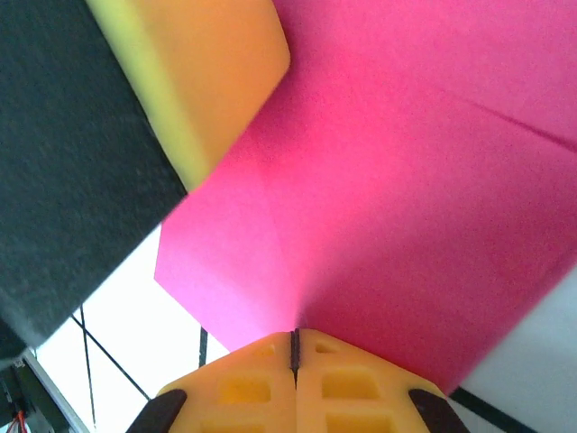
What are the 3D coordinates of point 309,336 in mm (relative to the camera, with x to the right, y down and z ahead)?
(5, 28, 85)

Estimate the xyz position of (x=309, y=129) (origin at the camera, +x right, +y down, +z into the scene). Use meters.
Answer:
(0.005, -0.020, 0.077)

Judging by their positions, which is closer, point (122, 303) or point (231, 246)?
point (231, 246)

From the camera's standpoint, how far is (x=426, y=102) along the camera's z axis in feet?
0.200

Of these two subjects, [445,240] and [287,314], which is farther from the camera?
[287,314]

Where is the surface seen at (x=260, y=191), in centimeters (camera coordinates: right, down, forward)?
(-0.7, -0.7, 9.0)

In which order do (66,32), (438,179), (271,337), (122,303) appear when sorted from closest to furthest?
1. (66,32)
2. (438,179)
3. (271,337)
4. (122,303)

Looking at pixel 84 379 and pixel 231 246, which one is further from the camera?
pixel 84 379

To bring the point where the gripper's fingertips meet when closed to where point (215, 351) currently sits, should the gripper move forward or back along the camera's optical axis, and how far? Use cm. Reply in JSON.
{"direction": "forward", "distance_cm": 2.9}

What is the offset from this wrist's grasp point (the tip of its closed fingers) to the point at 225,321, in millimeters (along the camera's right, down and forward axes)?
(-22, -2, 21)

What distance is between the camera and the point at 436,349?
7.1cm

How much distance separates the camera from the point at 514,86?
0.173 feet

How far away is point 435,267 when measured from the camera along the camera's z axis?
67mm

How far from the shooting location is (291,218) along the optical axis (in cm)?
8.6

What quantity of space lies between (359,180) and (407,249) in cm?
1.7

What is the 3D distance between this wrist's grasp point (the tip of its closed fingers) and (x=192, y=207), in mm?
53

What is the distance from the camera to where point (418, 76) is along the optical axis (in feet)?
0.198

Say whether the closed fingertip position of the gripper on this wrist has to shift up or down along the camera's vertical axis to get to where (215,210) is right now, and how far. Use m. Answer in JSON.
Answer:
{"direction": "up", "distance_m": 0.037}

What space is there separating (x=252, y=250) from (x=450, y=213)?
0.053 meters

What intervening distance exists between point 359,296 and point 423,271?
1.7cm

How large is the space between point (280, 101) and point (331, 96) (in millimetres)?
13

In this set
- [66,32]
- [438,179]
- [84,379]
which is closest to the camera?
[66,32]

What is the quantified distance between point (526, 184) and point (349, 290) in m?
0.041

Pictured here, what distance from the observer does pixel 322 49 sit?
70mm

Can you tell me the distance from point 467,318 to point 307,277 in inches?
1.43

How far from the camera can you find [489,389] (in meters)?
0.067

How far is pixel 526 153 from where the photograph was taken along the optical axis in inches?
2.13
